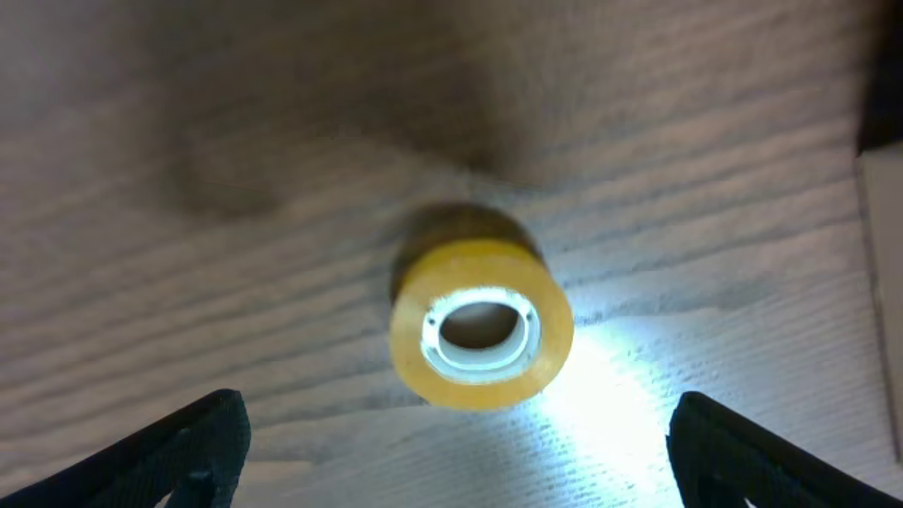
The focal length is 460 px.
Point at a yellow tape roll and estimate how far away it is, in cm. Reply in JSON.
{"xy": [474, 270], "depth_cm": 13.5}
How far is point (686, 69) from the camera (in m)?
0.139
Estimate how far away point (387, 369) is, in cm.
16.2
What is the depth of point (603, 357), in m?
0.163
